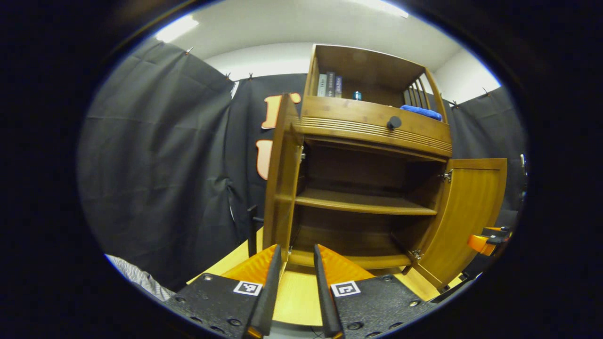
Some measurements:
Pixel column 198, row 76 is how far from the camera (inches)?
approximately 24.2 in

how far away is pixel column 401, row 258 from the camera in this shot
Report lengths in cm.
approximately 45.8 cm

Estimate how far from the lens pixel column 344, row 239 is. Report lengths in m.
approximately 0.716 m

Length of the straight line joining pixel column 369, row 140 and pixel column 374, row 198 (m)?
approximately 0.354 m

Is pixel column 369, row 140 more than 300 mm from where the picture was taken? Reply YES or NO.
YES

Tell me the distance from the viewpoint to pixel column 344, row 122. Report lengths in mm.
approximately 413 mm

